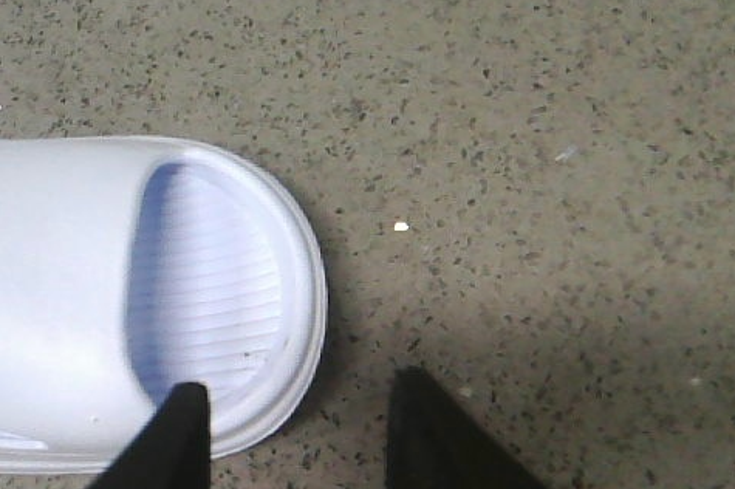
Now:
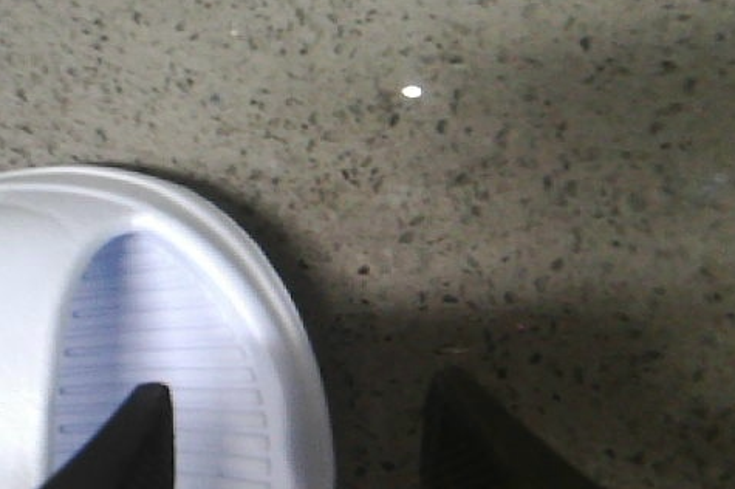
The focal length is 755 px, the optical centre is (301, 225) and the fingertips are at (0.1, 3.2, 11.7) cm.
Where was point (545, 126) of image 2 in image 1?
[462, 120]
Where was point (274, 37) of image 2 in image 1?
[280, 67]
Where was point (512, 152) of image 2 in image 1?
[441, 135]
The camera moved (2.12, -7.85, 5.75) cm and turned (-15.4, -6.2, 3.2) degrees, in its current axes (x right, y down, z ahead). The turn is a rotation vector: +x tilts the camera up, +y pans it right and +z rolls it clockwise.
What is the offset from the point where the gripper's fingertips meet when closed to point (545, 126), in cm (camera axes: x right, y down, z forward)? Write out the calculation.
Same point in image 1: (462, 120)
Lens distortion: small
Corrected for the turn = (462, 120) rotated by (15.4, 6.2, -3.2) degrees = (554, -120)
Shift in y = -120 - 126 = -246 px
Pixels from centre = -120 - 225 = -345 px
Depth = (focal length * move down - pixels from centre * move ahead) / shift = (755 * (-7.85) - (-345) * 5.75) / (-246) = (-5926.75 - (-1983.75)) / (-246) = -3943 / (-246) = 16.0 cm
Right of the camera = (x - centre x) * depth / focal length = (545 - 301) * 16.0 / 755 = 5.2 cm
Down from the camera = (y - centre y) * depth / focal length = (126 - 225) * 16.0 / 755 = -2.1 cm
Offset = (right, down, depth) - fingertips = (5.2, -2.1, 16.0) - (0.1, 3.2, 11.7) = (5.1, -5.3, 4.3) cm
Between the fingers? no
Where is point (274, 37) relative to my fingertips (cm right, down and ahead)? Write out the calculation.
Same point in image 1: (280, 67)
Lens distortion: small
Corrected for the turn = (280, 67) rotated by (15.4, 6.2, -3.2) degrees = (349, -165)
Shift in y = -165 - 37 = -202 px
Pixels from centre = -165 - 225 = -390 px
Depth = (focal length * move down - pixels from centre * move ahead) / shift = (755 * (-7.85) - (-390) * 5.75) / (-202) = (-5926.75 - (-2242.5)) / (-202) = -3684.25 / (-202) = 18.2 cm
Right of the camera = (x - centre x) * depth / focal length = (274 - 301) * 18.2 / 755 = -0.7 cm
Down from the camera = (y - centre y) * depth / focal length = (37 - 225) * 18.2 / 755 = -4.5 cm
Offset = (right, down, depth) - fingertips = (-0.7, -4.5, 18.2) - (0.1, 3.2, 11.7) = (-0.8, -7.7, 6.5) cm
Between the fingers? no
